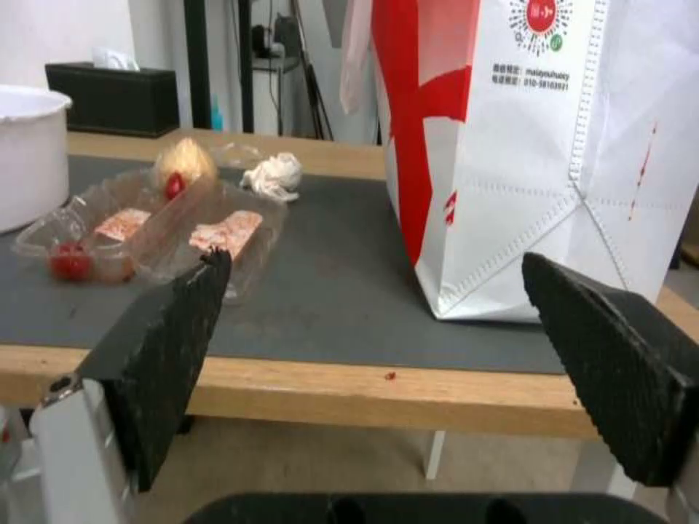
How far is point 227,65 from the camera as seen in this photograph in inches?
55.16

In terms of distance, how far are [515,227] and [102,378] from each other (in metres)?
0.296

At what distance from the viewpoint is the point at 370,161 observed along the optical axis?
0.725 metres

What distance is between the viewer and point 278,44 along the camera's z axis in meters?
2.233

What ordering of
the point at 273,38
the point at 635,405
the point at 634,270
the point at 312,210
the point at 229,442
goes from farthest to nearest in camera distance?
the point at 273,38, the point at 229,442, the point at 312,210, the point at 634,270, the point at 635,405

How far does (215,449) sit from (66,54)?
2.907 ft

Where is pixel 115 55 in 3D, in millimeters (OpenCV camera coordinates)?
(-494, -323, 729)

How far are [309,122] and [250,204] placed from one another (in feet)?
8.494

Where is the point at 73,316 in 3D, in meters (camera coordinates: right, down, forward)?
(-0.227, 0.034, 0.284)

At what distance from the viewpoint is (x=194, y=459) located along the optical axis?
1.082 metres

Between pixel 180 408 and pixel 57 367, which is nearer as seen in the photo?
pixel 180 408

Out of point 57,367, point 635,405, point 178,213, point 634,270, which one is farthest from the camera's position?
point 178,213

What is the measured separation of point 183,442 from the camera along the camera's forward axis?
44.24 inches

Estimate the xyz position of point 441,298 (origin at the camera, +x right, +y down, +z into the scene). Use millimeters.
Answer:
(80, 24, 317)

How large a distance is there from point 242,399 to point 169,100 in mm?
694

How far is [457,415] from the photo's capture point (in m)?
0.261

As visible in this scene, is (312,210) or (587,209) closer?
(587,209)

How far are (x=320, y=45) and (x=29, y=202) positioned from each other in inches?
105.05

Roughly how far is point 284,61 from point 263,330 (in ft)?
6.531

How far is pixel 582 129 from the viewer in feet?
0.894

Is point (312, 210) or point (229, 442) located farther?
point (229, 442)

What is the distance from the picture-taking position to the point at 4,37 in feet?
2.509

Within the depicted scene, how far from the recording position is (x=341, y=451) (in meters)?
1.152
